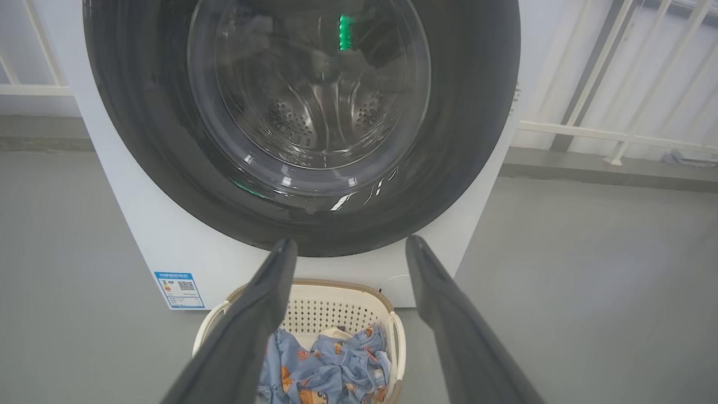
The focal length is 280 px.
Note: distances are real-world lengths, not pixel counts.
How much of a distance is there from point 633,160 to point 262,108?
1786 millimetres

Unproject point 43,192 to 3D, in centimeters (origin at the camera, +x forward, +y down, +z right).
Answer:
(86.6, -1.4, -102.8)

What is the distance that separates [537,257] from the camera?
0.81 metres

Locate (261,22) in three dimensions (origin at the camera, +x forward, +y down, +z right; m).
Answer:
(0.332, -0.210, -0.116)

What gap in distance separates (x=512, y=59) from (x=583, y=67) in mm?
1242

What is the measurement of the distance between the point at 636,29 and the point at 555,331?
1.23 meters

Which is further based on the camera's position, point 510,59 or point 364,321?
point 364,321

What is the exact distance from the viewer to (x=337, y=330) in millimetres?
538

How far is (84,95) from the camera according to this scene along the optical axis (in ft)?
1.08

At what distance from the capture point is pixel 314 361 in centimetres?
46.0

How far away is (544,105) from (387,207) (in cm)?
126.4

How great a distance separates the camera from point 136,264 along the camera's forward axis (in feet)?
2.18

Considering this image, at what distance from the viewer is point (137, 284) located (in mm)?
619

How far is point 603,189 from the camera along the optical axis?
4.098 ft

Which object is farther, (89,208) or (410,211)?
(89,208)

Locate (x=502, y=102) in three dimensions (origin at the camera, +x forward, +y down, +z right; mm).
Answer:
(323, -110, 170)

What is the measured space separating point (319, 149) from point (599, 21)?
131.1 cm

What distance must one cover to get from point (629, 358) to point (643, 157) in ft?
4.23

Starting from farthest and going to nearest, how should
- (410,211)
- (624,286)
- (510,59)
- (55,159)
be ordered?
1. (55,159)
2. (624,286)
3. (410,211)
4. (510,59)

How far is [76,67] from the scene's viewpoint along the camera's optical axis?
310mm

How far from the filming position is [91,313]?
54.6cm

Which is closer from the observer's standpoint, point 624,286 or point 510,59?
point 510,59

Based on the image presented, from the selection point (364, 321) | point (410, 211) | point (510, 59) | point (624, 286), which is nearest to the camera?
point (510, 59)
